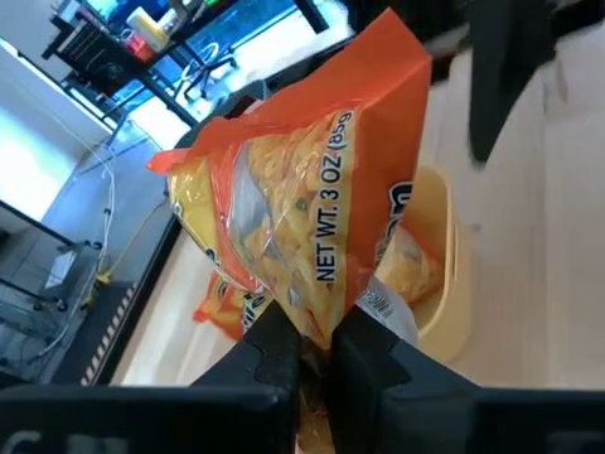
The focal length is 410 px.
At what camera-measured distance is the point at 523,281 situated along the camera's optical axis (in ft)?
1.026

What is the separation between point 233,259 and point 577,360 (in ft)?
0.858

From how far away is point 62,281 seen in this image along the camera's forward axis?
304.4cm

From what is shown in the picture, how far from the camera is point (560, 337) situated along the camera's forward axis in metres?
0.279

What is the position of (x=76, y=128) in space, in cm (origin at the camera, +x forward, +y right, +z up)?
(422.7, -246.1, 107.8)

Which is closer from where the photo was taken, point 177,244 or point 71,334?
point 177,244

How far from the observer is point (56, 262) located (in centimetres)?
330.8

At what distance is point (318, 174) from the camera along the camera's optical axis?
0.265 ft

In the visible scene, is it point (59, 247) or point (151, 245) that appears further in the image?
point (59, 247)

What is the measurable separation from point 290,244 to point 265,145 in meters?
0.026

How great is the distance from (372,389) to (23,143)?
4.787m

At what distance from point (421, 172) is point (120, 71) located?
2.339 metres

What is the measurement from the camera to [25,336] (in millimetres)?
2749

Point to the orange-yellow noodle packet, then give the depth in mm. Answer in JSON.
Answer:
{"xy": [300, 240], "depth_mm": 82}

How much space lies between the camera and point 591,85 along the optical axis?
0.374 metres

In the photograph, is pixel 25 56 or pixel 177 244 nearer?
pixel 177 244

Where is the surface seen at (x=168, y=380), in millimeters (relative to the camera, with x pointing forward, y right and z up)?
(481, -164, -186)

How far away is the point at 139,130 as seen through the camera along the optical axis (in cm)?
411.5
